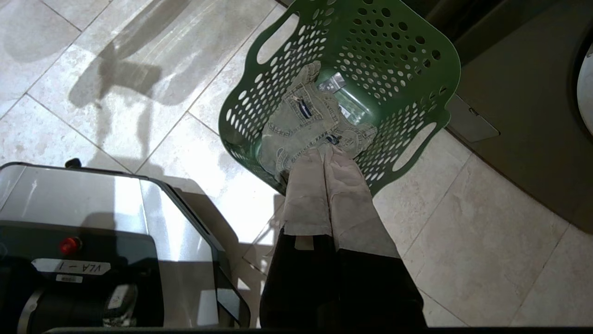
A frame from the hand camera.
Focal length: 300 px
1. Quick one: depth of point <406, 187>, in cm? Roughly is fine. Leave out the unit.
79
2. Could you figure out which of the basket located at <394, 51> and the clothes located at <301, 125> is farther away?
clothes
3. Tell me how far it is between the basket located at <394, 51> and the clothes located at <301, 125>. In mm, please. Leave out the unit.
256
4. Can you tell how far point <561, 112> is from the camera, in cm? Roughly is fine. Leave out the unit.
52
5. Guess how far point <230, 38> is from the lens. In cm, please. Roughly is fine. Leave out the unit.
78
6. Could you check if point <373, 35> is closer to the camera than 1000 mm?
Yes.
